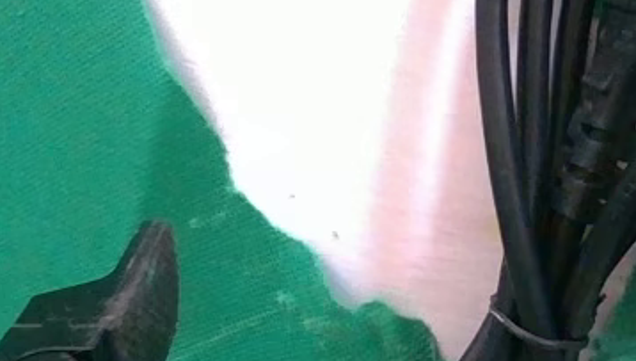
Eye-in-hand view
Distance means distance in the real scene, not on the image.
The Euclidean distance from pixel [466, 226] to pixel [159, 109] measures 3 inches.
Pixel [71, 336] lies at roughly 5 inches from the camera.
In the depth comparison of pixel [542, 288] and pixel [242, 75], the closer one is pixel [542, 288].
